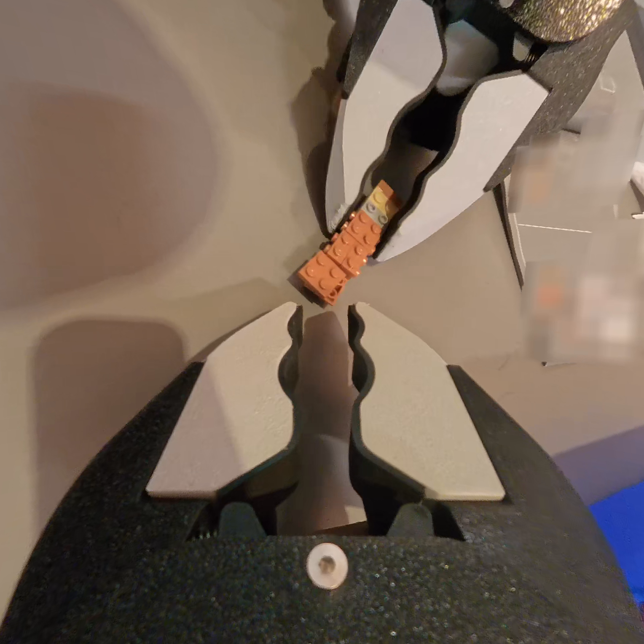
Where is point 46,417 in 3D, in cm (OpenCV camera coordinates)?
(-9.2, 3.2, 11.4)

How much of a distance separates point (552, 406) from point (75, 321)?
9.71 inches

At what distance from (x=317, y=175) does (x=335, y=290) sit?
2.81 inches

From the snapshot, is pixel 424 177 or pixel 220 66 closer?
pixel 424 177

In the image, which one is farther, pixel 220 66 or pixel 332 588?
pixel 220 66

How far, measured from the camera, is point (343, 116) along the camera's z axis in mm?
145

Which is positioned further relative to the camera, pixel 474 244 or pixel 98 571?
pixel 474 244

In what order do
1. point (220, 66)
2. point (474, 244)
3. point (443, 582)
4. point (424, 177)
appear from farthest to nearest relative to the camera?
point (474, 244) → point (220, 66) → point (424, 177) → point (443, 582)

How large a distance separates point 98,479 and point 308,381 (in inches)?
3.69

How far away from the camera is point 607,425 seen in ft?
0.703

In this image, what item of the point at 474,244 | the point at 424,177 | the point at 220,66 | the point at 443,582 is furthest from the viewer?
the point at 474,244

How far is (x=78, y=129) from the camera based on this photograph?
145 millimetres

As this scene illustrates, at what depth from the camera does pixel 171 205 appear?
5.93 inches

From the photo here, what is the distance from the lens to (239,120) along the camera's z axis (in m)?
0.176

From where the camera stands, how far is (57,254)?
129mm

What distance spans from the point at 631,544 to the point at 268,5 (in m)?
0.323

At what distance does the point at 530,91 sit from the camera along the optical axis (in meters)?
0.136

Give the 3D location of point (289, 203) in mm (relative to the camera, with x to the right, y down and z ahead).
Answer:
(-16, -60, 173)

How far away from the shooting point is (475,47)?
5.82 inches

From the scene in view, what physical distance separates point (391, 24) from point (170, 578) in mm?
179

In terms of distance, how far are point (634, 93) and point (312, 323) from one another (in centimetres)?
48.0

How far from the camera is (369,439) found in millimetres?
73

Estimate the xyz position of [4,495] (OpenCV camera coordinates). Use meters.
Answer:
(-0.098, 0.054, 0.105)
